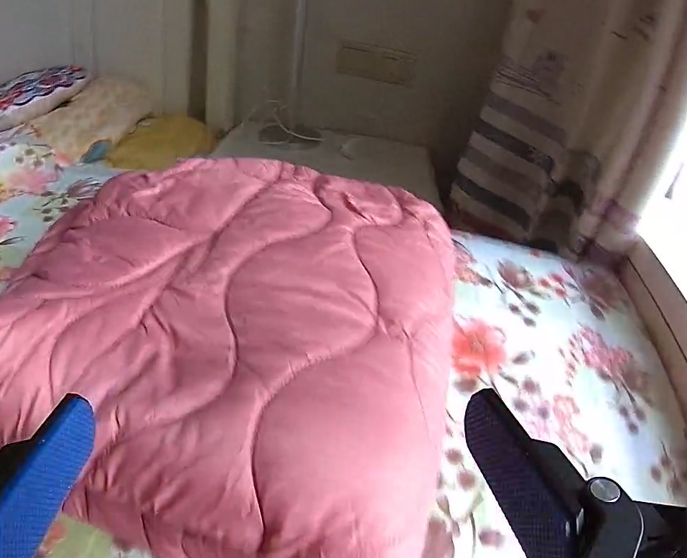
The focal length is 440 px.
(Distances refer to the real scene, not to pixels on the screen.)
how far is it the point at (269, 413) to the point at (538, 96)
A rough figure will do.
79 centimetres

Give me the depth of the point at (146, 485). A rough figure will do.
14 centimetres

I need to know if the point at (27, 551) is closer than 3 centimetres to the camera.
no

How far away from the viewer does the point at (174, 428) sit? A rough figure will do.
15 centimetres

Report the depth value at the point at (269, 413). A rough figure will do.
16 centimetres

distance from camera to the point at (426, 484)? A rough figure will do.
17 centimetres

